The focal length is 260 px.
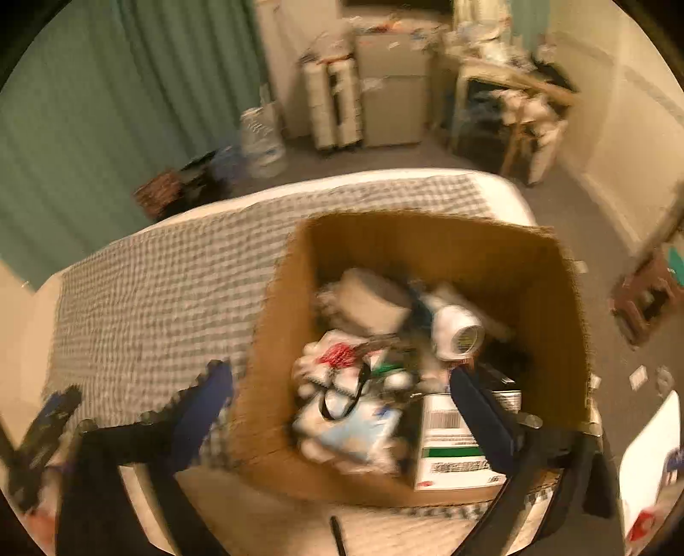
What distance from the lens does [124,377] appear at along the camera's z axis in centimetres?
33.2

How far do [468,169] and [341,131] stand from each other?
31.99 inches

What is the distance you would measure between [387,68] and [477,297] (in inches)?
56.78

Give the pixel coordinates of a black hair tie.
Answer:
(342,398)

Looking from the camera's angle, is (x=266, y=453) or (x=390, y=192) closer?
(x=266, y=453)

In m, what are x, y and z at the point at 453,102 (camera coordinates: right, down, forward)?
(0.734, -1.214, 1.313)

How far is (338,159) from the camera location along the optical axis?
1.519m

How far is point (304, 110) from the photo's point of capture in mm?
1558

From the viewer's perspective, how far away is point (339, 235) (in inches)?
9.81

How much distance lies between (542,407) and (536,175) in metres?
1.586

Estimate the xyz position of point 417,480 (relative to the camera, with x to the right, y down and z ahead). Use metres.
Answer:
(0.055, 0.140, 0.148)

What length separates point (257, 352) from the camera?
19.4 centimetres

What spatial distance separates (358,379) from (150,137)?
2060 millimetres

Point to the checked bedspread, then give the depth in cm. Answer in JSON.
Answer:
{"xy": [150, 291], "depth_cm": 40.5}

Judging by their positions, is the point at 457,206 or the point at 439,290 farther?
the point at 457,206

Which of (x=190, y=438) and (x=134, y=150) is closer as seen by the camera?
(x=190, y=438)

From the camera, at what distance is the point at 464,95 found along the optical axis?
1.149 metres

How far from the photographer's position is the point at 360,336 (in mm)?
262

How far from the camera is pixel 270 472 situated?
0.160 metres

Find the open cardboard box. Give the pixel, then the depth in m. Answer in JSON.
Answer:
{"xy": [274, 342], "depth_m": 0.217}
